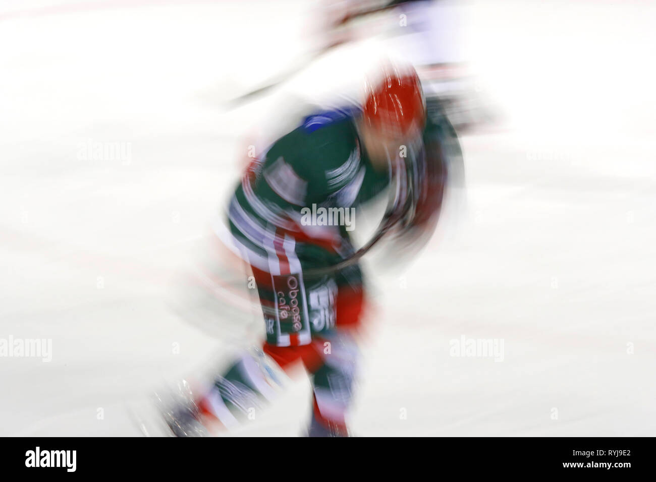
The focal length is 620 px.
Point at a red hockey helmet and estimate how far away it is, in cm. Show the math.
Location: (395, 102)
Edges: (384, 130), (412, 68)
Span in pixels = sqrt((412 - 384)**2 + (130 - 68)**2) = 68 px
Real span ~ 25.5 cm
Distance from the camera = focal length * real span / span in pixels = 620 * 25.5 / 68 = 232.5 cm
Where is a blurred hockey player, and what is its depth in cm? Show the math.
Location: (323, 245)
Edges: (231, 426), (409, 69)
Span in pixels = sqrt((409 - 231)**2 + (426 - 69)**2) = 399 px
Real span ~ 151.1 cm
Distance from the camera = focal length * real span / span in pixels = 620 * 151.1 / 399 = 234.8 cm
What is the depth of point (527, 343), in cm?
240.2
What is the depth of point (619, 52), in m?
2.38
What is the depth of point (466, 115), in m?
2.36
